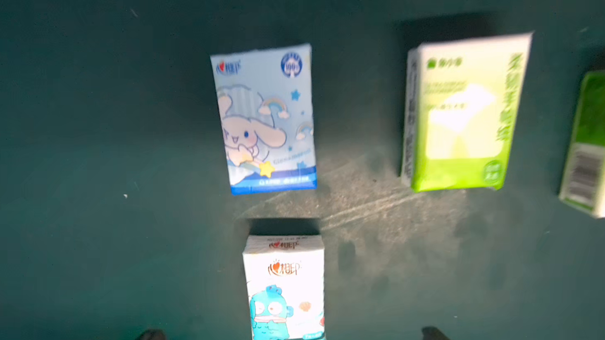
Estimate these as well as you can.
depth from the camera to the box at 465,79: 0.140 m
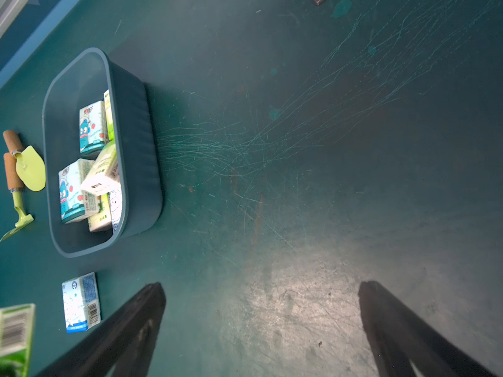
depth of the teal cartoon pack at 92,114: 0.337 m
